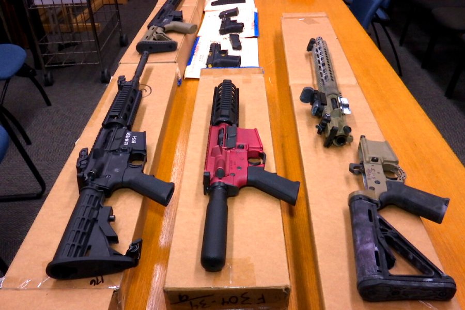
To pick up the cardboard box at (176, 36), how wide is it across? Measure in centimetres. roughly 24 cm
